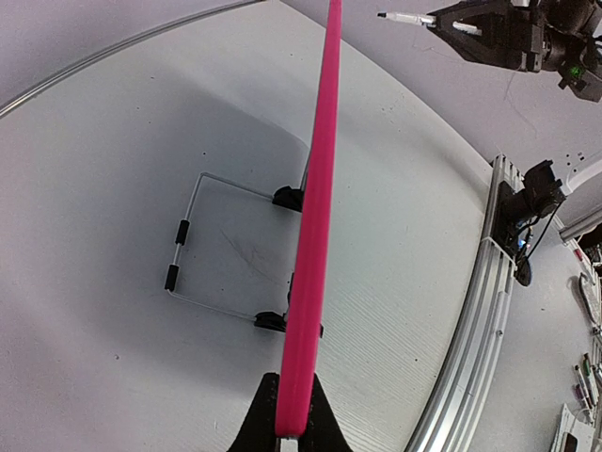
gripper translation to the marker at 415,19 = 3.9 inches to the right / 5.6 inches up / 7.9 inches forward
